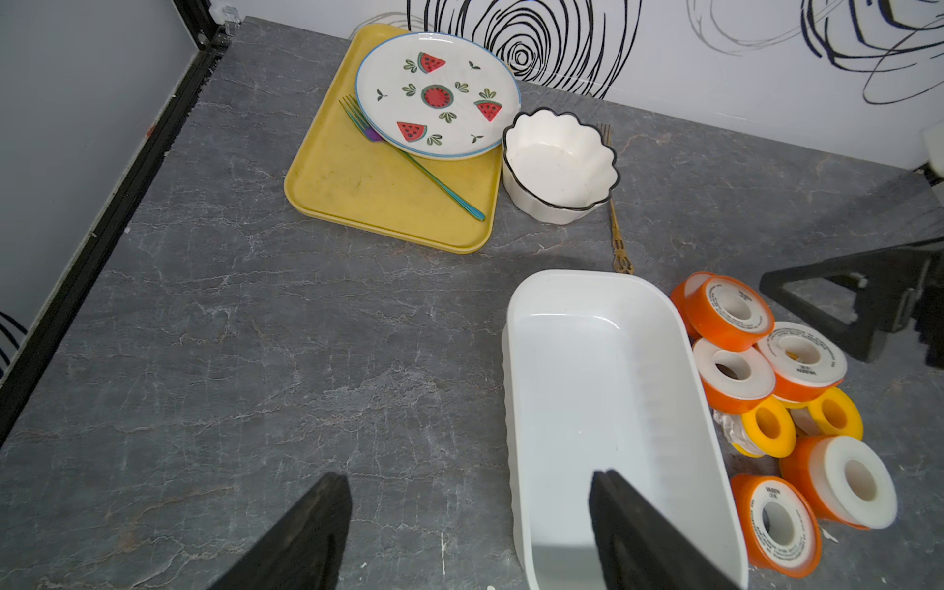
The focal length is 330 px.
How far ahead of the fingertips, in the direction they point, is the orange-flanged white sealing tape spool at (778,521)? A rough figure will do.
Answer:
12 centimetres
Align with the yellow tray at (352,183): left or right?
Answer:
left
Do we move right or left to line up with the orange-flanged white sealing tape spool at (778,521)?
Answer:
right
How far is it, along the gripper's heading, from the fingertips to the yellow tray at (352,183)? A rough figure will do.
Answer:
32 centimetres
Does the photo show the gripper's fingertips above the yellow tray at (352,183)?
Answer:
no
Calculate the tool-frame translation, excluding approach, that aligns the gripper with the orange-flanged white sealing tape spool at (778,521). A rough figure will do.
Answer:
28 centimetres right, 22 centimetres down
